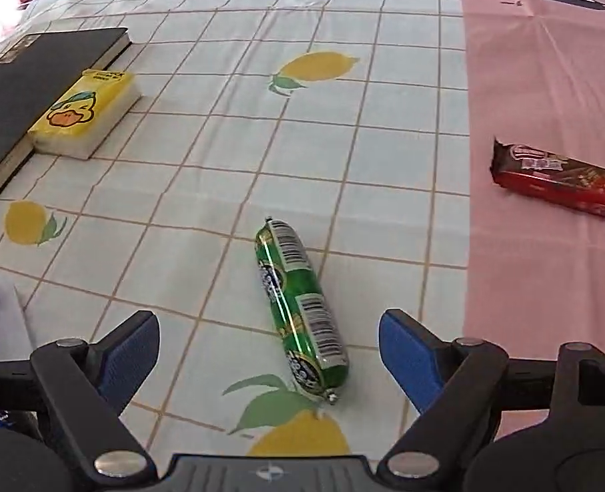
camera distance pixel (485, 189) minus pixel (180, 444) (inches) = 2.6
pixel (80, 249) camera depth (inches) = 10.1
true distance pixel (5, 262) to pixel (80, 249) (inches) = 2.1
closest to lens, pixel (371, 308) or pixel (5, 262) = pixel (371, 308)
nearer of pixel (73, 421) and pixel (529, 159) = pixel (73, 421)
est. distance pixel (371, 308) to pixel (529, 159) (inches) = 4.7
